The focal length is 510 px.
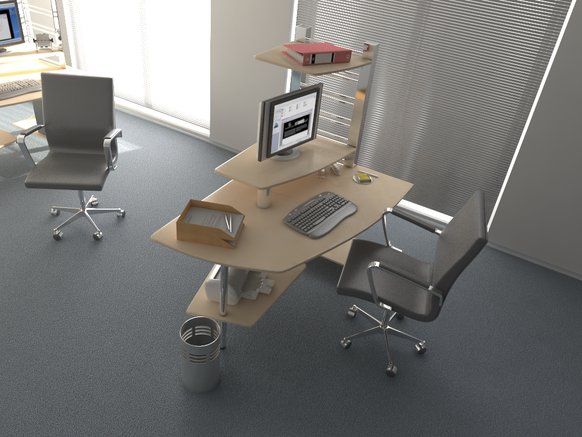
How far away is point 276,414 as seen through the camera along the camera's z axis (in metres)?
2.72

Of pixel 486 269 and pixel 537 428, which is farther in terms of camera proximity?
pixel 486 269

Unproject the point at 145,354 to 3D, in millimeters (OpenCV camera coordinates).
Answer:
(-836, 782, 2958)

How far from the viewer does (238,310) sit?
9.60 ft

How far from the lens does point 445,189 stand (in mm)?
4247

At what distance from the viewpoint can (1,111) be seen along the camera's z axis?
5374 millimetres

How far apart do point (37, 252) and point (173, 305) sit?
1.11 meters

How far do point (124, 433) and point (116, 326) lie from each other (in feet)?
2.40

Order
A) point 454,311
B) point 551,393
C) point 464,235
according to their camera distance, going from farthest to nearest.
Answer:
point 454,311 → point 551,393 → point 464,235

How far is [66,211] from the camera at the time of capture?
391 centimetres

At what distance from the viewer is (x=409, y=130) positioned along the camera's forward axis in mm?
4170

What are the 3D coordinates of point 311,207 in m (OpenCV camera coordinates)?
(0.12, -0.06, 3.01)

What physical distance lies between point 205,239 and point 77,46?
13.6 feet

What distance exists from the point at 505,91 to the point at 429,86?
55cm

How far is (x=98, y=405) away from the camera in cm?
266

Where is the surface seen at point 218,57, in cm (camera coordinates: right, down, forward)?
(-66, -148, 471)

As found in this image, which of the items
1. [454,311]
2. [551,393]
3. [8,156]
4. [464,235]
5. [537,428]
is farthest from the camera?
[8,156]

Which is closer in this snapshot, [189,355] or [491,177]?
[189,355]

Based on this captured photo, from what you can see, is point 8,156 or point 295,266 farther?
point 8,156

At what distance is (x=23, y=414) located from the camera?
2.58 meters

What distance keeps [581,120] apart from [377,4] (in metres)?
1.65

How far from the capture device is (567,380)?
3.09 metres

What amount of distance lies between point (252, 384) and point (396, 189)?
1503 millimetres
